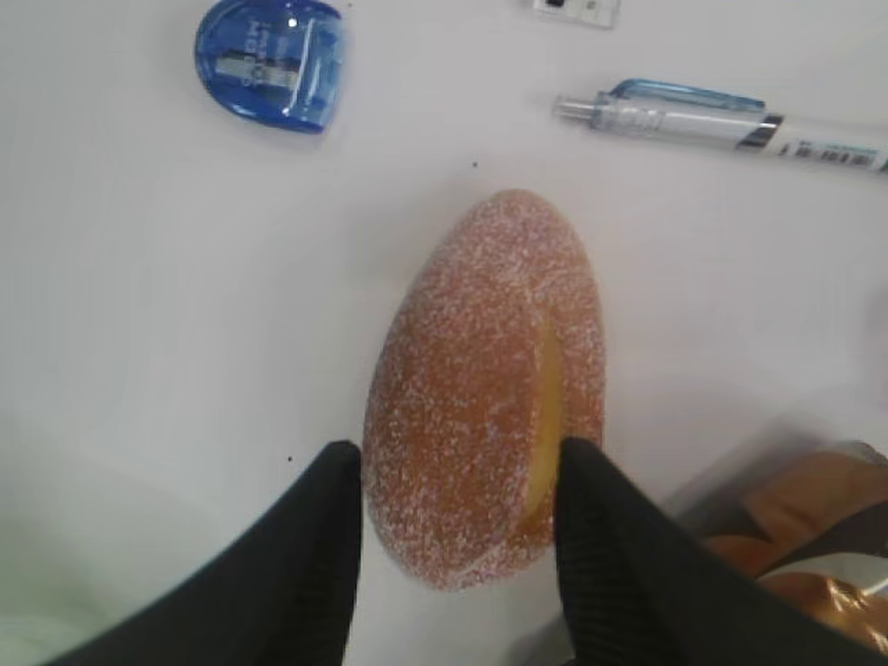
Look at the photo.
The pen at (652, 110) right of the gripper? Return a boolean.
True
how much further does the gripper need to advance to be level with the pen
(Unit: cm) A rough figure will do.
10 centimeters
